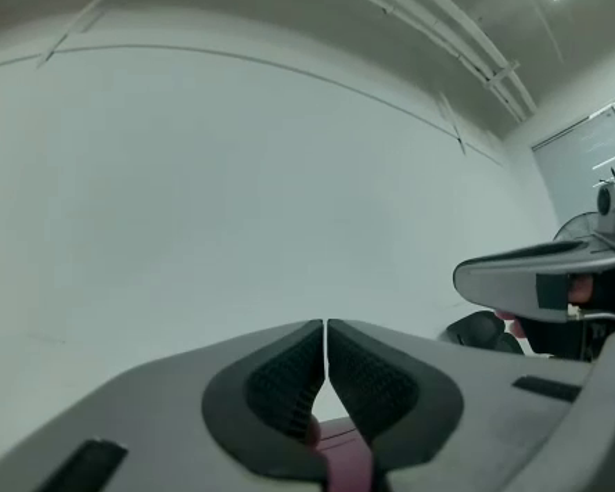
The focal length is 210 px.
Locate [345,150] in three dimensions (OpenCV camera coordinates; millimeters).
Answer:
(154, -393, 791)

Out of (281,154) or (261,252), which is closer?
(261,252)

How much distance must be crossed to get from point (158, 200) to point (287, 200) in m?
0.39

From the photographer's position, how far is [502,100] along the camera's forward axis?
51.92 inches

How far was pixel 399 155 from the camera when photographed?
0.91m

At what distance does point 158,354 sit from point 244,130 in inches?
28.40

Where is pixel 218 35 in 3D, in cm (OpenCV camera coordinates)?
(-47.5, -101.7, 69.5)

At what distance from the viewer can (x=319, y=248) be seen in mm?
665

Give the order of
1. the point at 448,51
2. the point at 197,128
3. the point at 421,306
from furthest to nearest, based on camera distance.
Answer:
the point at 448,51 > the point at 421,306 > the point at 197,128

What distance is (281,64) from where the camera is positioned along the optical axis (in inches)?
30.47

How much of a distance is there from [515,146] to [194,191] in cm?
322.5

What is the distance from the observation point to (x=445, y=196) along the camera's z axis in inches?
38.79

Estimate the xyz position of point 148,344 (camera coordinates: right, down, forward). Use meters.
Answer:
(-0.402, 0.258, 0.453)

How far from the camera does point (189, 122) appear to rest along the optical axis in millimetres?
588

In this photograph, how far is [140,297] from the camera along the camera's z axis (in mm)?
469

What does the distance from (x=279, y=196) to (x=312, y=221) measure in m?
0.13

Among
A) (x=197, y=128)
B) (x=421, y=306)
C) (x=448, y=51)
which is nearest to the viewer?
(x=197, y=128)

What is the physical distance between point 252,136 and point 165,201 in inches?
14.14

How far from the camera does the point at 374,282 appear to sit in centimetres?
70.9

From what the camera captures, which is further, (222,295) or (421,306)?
(421,306)

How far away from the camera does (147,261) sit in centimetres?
49.0

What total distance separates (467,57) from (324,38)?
1193 mm
